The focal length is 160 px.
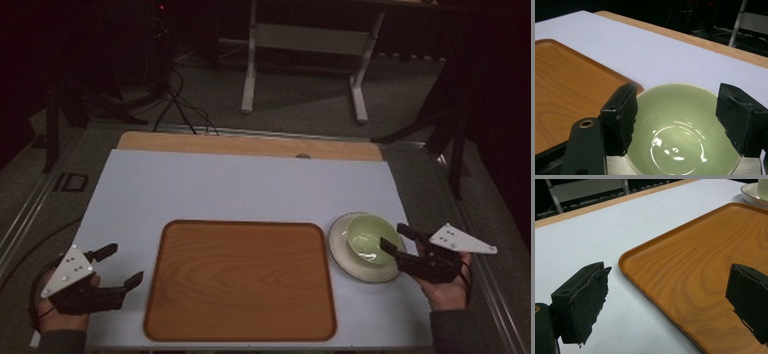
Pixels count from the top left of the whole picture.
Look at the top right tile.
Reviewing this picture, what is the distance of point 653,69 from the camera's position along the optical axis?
34.8 cm

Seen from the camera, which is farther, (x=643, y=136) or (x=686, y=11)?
(x=686, y=11)

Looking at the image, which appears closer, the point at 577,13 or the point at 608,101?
the point at 608,101

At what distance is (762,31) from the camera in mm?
1340

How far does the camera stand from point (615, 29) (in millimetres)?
528

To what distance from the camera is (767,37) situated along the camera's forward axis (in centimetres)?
160.5

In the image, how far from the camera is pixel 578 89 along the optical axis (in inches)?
11.87

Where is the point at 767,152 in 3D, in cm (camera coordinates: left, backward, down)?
(-4.9, -6.4, 2.8)

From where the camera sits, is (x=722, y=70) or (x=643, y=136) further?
(x=722, y=70)

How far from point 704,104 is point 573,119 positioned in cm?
19.7

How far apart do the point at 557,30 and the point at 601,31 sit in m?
0.149

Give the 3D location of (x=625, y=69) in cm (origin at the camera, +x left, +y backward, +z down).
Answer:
(5.7, -35.5, -4.1)

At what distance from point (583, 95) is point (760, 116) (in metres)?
0.281

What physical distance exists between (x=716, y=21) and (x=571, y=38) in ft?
4.839

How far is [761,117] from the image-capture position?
0.065 meters

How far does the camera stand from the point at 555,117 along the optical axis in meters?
0.253

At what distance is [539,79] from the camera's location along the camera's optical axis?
331mm
